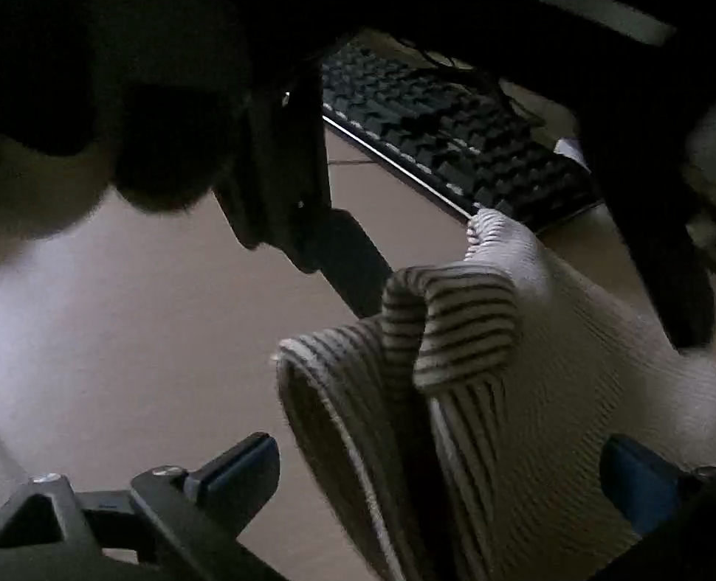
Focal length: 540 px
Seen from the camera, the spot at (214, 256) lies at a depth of 12.0 in.
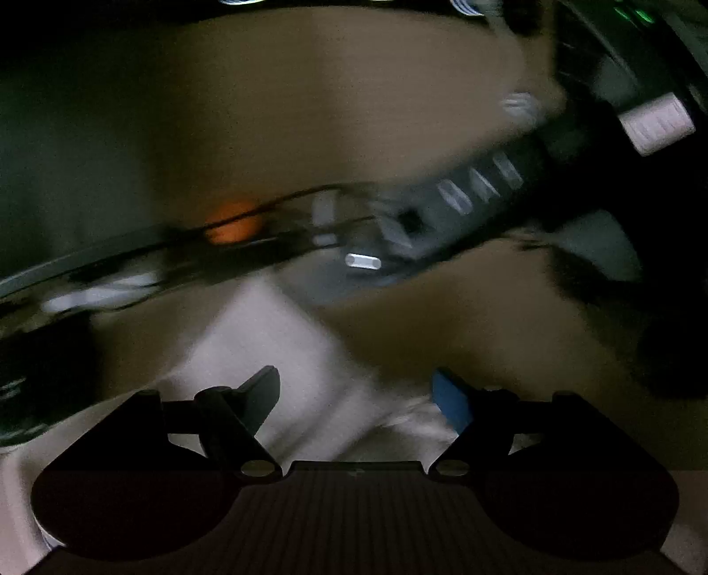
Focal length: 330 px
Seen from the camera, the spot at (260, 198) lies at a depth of 15.0 in.
